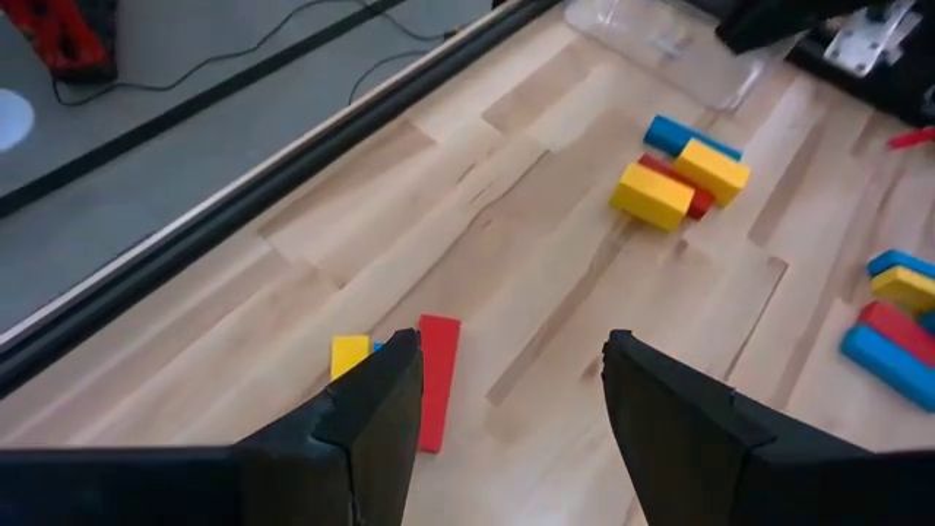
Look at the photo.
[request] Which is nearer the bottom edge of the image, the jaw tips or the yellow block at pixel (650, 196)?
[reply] The jaw tips.
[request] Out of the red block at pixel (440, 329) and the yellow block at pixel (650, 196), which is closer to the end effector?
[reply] The red block.
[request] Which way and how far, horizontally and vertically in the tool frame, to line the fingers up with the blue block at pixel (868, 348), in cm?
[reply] Right 29.8 cm, down 12.8 cm.
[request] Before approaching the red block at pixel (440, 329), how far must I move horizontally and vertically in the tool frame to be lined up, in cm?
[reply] Left 3.3 cm, down 10.0 cm.
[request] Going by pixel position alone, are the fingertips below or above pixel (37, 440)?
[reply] Above.
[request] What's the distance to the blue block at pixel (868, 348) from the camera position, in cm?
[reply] 36.4 cm.
